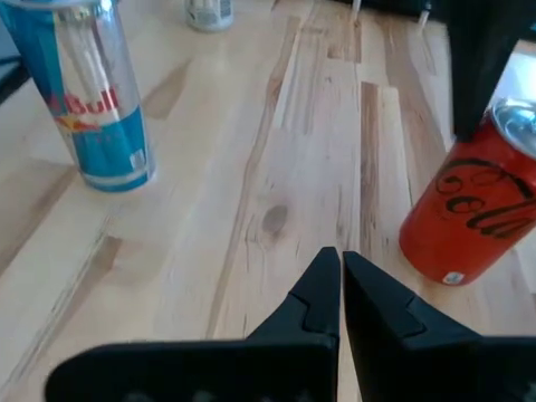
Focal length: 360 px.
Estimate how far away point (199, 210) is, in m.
0.27
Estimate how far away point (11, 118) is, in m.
0.30
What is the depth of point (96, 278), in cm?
22.6
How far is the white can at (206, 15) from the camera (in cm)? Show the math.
True size: about 5.4 cm
Opposite edges: (187, 15), (232, 15)
Size in pixels = 232 - 187 = 45 px
Distance from the camera = focal length * true size / size in pixels = 360 * 5.4 / 45 = 43.2 cm
